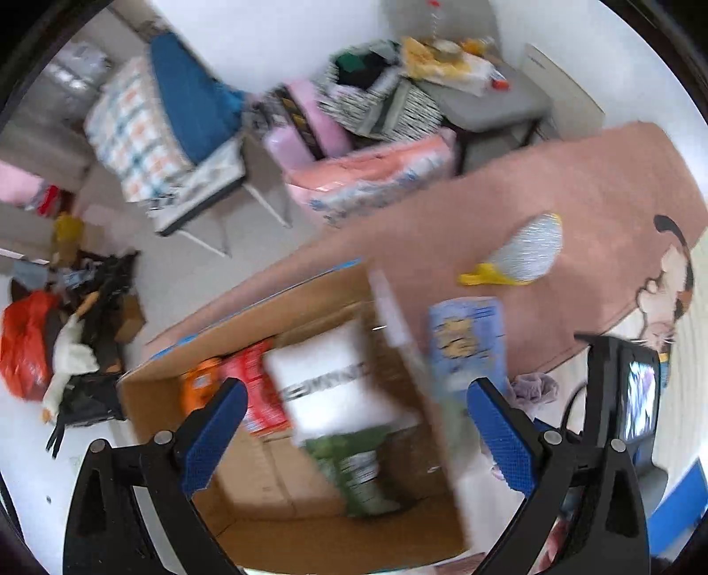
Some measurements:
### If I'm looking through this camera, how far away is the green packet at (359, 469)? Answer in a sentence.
The z-distance from the camera to the green packet at (359, 469) is 207 mm.

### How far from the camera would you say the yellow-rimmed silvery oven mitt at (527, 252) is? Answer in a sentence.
The distance between the lens and the yellow-rimmed silvery oven mitt at (527, 252) is 222 mm.

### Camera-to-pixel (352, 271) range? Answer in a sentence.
Pixel (352, 271) is at a depth of 188 mm.

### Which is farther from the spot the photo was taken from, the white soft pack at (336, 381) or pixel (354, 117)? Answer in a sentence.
Ranking the white soft pack at (336, 381) and pixel (354, 117) by depth, the farther comes out as pixel (354, 117).

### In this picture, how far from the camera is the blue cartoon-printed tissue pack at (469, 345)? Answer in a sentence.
Relative to the camera, the blue cartoon-printed tissue pack at (469, 345) sits at a depth of 222 mm.

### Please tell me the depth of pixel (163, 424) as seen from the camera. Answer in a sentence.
The depth at pixel (163, 424) is 277 mm.

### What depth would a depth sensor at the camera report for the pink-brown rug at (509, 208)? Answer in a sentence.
The distance from the camera to the pink-brown rug at (509, 208) is 259 mm.

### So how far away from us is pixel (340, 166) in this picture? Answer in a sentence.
The camera sees pixel (340, 166) at a depth of 743 mm.

